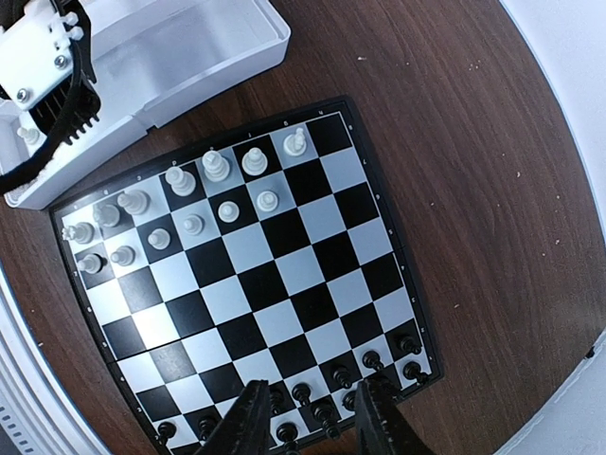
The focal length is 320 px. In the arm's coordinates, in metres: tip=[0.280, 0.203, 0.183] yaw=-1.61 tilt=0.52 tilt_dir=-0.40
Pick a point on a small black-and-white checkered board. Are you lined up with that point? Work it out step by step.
Small black-and-white checkered board: at (278, 296)
Spot straight below the gripper: (272, 309)
Offset right in the image ≈ 0.005 m
Offset up in the image ≈ 0.011 m
Image right, in the arm's axes = (cos(yaw), sin(yaw)) = (cos(-1.61), sin(-1.61)) = (-0.039, -0.999)
Image up, in the arm's axes = (-sin(yaw), cos(yaw)) = (0.999, -0.039)
Move = offset right × image right + offset up × image up = 0.005 × (-0.039, -0.999) + 0.011 × (0.999, -0.039) = (0.011, -0.005) m
Target = tip + move = (0.280, 0.203) + (0.011, -0.005) = (0.291, 0.198) m
Length of the move = √(0.011² + (-0.005)²) = 0.012 m
Lined up (within 0.02 m)? 0.012 < 0.02, so yes
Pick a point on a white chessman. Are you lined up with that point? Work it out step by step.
White chessman: at (180, 179)
Spot straight below the gripper: (272, 309)
Offset right in the image ≈ -0.069 m
Offset up in the image ≈ 0.099 m
Image right, in the arm's axes = (cos(yaw), sin(yaw)) = (cos(-1.61), sin(-1.61)) = (-0.039, -0.999)
Image up, in the arm's axes = (-sin(yaw), cos(yaw)) = (0.999, -0.039)
Move = offset right × image right + offset up × image up = -0.069 × (-0.039, -0.999) + 0.099 × (0.999, -0.039) = (0.102, 0.065) m
Target = tip + move = (0.280, 0.203) + (0.102, 0.065) = (0.382, 0.268) m
Length of the move = √(0.102² + 0.065²) = 0.121 m
Lined up (within 0.02 m)? 0.121 ≥ 0.02, so no
